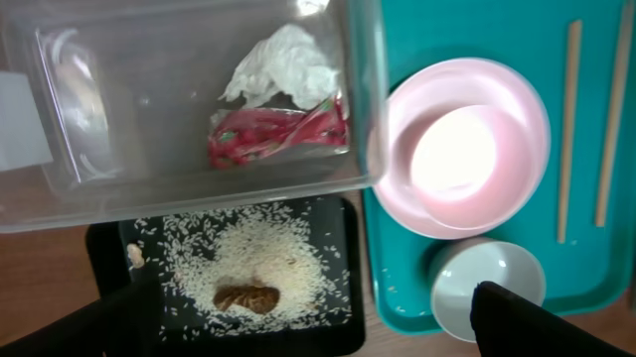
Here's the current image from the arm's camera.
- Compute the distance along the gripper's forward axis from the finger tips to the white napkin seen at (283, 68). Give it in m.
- 0.228 m.
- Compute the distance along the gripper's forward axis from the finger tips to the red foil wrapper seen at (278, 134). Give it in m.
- 0.230 m.
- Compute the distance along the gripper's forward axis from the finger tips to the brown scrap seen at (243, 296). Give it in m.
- 0.194 m.
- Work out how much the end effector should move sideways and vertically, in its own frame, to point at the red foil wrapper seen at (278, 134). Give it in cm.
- 3.9 cm to the left / 2.7 cm down.
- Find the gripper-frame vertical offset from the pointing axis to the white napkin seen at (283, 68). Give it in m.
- 0.035 m up.
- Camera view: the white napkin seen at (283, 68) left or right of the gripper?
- Left.
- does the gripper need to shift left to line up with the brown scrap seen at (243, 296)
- Yes.
